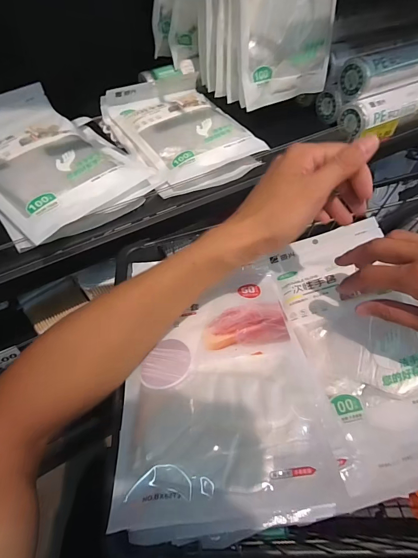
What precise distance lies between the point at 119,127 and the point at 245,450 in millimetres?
487

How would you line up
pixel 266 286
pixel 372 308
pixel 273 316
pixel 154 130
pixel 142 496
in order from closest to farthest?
pixel 142 496, pixel 372 308, pixel 273 316, pixel 266 286, pixel 154 130

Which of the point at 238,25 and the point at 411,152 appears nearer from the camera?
the point at 238,25

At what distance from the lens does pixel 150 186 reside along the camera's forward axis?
1.443 ft

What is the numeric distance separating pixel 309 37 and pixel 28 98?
41.4 cm

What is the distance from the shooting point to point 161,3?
0.502 meters

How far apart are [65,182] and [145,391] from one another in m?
0.258

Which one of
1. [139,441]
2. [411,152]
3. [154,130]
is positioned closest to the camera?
[139,441]

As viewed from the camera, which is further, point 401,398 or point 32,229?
point 32,229

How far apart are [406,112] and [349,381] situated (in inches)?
19.37

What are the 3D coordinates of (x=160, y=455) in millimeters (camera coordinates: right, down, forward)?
(-38, 137, 256)

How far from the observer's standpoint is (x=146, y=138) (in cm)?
48.7

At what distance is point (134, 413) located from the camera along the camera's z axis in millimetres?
285

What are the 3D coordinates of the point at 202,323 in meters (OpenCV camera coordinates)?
(-0.007, 0.045, 0.339)

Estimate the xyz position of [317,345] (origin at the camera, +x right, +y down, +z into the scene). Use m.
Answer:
(0.123, 0.076, 0.374)

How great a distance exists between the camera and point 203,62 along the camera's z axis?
52.7 centimetres

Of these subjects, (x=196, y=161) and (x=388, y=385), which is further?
(x=196, y=161)

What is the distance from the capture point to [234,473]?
24.1 cm

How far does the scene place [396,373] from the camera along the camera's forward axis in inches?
12.91

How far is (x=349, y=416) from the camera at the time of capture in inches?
12.79

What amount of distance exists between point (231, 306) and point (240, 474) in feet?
0.524

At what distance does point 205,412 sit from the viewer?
0.273 meters

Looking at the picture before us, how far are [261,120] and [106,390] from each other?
2.021 ft
